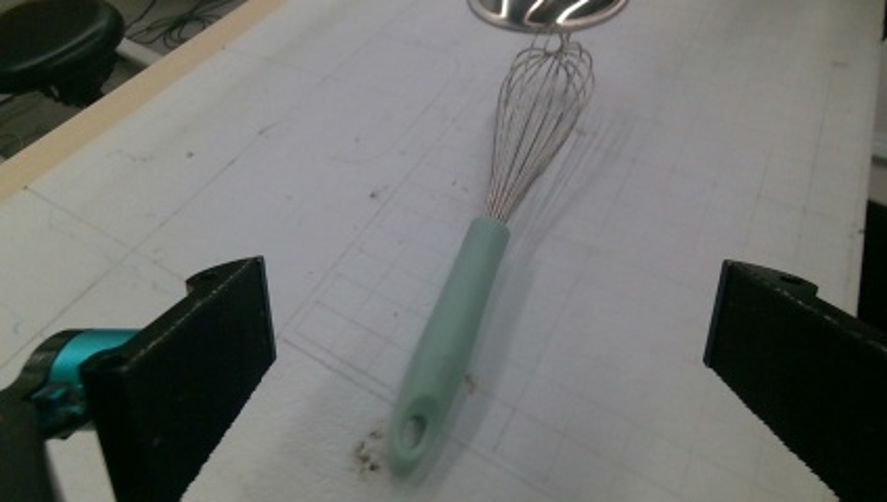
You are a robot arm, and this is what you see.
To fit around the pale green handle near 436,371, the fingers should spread 0.9 inches.
